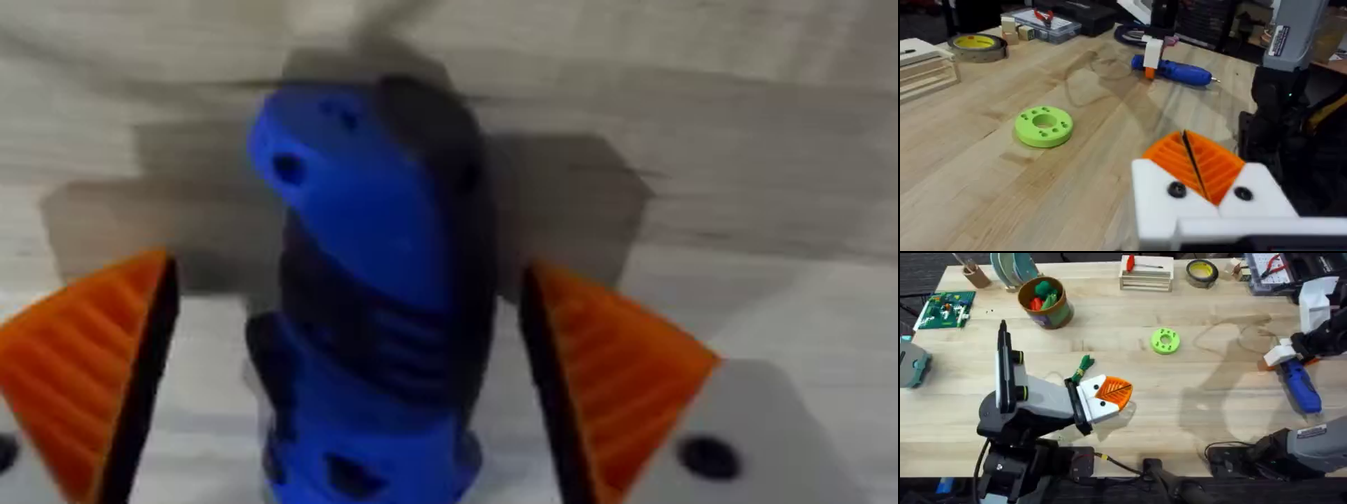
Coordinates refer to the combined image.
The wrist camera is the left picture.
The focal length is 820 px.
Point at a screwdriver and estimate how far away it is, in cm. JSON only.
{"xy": [363, 325], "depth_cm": 16.7}
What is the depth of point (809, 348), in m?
0.223
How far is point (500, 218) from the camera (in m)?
0.196
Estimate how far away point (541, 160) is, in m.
0.185
